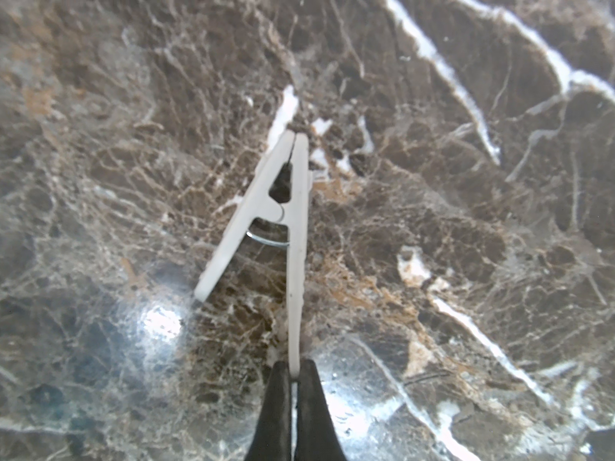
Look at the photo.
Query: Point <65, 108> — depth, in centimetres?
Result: 8
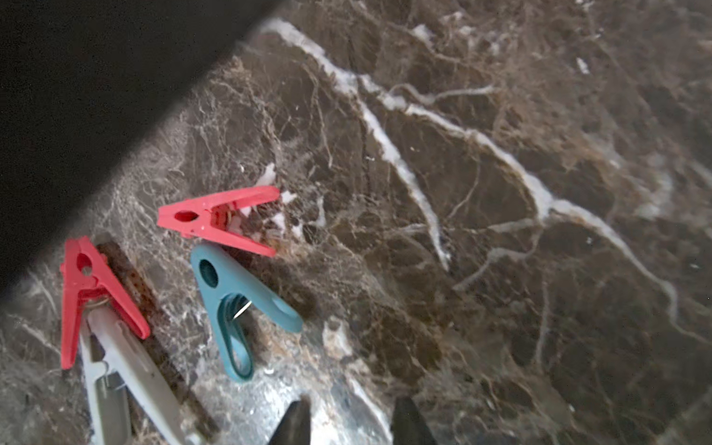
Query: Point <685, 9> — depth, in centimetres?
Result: 14
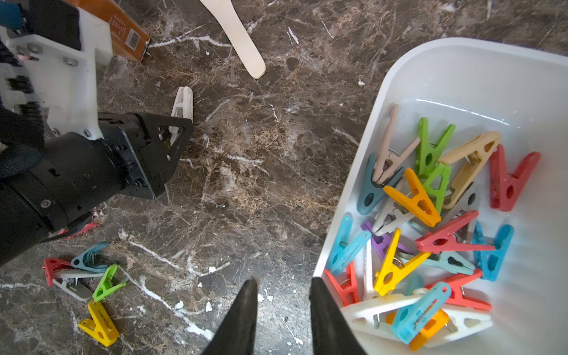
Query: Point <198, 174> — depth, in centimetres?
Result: 26
